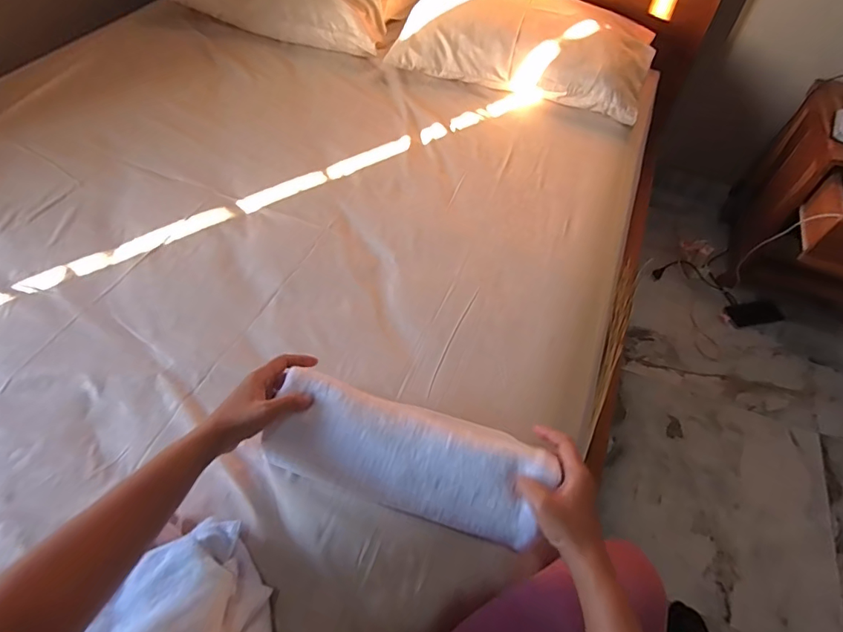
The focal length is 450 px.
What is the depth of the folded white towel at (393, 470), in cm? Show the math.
Edge pixels: (277, 393), (557, 486)
True size ≈ 34.0 cm
Size in pixels = √((557 − 277)² + (486 − 393)²) = 295 px
Depth = focal length × true size ÷ size in pixels = 450 × 34.0 ÷ 295 = 51.9 cm
